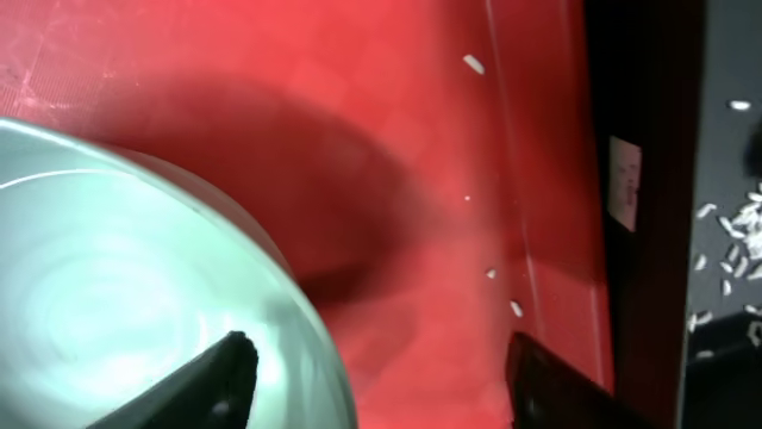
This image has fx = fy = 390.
Locate the pale green bowl with one point. Answer 'NOT_FOUND' if you can't see it.
(131,274)
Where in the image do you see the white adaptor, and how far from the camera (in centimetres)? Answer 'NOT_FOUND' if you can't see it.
NOT_FOUND
